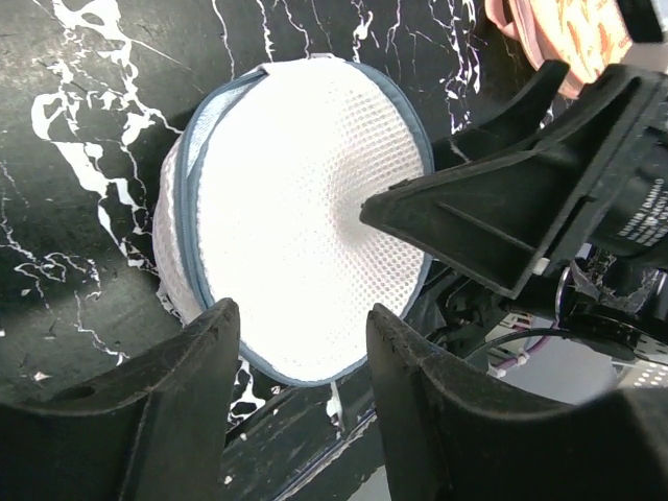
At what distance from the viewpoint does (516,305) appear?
0.431 metres

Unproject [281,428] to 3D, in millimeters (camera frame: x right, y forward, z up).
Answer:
(-37, 313, -125)

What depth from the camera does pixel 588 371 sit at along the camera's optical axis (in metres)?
0.631

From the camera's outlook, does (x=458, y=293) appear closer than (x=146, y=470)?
No

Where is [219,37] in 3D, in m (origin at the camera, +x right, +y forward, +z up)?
(-0.062, 0.240, 0.115)

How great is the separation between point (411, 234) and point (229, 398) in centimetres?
12.4

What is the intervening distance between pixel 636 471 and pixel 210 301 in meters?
0.178

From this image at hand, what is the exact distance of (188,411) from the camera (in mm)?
85

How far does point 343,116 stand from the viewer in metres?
0.234

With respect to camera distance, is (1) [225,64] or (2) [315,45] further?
(2) [315,45]

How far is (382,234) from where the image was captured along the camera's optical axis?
0.256 meters

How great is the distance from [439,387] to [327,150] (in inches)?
6.75

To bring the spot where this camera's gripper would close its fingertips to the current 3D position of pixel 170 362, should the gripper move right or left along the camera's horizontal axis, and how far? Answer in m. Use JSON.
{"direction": "left", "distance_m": 0.022}

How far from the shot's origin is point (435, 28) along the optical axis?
0.341m

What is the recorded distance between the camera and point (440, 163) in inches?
11.17

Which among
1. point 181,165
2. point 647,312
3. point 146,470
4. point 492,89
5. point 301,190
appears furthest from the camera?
point 492,89

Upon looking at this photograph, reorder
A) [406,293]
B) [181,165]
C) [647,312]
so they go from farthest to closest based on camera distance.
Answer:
1. [647,312]
2. [406,293]
3. [181,165]

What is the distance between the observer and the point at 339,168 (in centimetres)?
23.7

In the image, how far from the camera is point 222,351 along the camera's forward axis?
11.8 centimetres

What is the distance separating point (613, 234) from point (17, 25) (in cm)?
28.3

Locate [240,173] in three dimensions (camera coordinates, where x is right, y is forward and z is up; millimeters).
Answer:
(-42, 201, 34)

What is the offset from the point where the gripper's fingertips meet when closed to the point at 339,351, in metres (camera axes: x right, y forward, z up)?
(0.014, 0.093, -0.035)

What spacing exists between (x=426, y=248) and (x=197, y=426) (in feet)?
0.497

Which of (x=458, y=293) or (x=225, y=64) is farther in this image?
(x=458, y=293)

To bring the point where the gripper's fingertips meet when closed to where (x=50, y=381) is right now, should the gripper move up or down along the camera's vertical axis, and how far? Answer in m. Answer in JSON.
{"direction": "down", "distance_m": 0.046}

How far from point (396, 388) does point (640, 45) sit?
20.5cm

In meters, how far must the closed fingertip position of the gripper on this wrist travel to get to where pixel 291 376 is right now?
0.084
